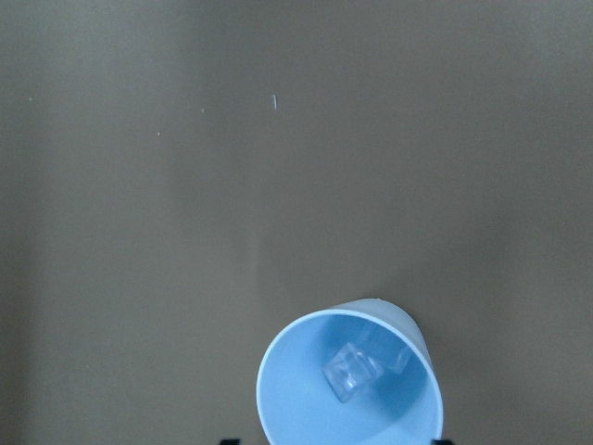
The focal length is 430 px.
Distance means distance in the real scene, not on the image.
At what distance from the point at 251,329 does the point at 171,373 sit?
0.070 meters

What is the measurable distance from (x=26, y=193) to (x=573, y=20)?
0.386 metres

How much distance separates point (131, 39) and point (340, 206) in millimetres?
196

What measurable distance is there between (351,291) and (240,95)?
0.470 ft

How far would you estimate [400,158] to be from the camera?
24.5 centimetres

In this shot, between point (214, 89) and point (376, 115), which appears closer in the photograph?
point (376, 115)

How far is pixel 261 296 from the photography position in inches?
10.78

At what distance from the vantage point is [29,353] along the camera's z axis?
1.121 feet

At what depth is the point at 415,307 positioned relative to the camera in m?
0.242

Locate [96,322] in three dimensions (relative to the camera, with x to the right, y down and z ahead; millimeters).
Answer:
(-149, 75, 318)

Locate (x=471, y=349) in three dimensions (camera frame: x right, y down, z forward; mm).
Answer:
(94, 69, 233)

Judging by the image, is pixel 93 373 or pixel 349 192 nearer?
pixel 349 192

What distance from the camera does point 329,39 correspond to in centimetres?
25.9

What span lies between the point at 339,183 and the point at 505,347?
5.00 inches

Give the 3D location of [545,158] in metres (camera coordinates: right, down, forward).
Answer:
(0.128, -0.033, 0.221)

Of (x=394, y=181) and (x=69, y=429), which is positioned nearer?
(x=394, y=181)

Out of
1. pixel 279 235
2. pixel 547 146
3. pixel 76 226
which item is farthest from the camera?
pixel 76 226

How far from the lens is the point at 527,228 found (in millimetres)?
223

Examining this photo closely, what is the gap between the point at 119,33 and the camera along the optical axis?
0.310 meters

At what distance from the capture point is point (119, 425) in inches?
12.29

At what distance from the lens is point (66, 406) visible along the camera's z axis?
0.329 meters

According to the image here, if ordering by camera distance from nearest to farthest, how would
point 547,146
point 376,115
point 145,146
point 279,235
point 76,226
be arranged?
point 547,146 → point 376,115 → point 279,235 → point 145,146 → point 76,226
